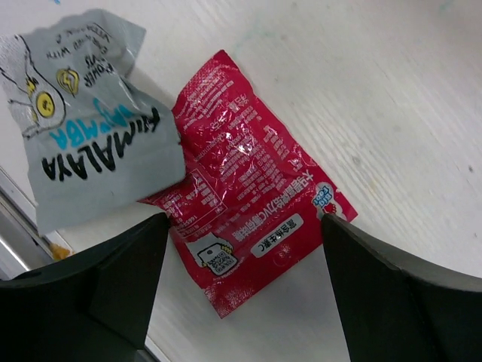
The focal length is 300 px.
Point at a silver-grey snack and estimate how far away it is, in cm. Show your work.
Location: (102, 147)
Edges: (62, 19), (115, 206)
Size in pixels = √((115 − 62)² + (206 − 19)²) = 194 px
Physical size ≈ 9.8 cm
Distance from the camera = focal length × physical size / size in pixels = 300 × 9.8 / 194 = 15.2 cm
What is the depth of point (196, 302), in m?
0.156
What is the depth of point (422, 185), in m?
0.142
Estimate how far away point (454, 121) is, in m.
0.138
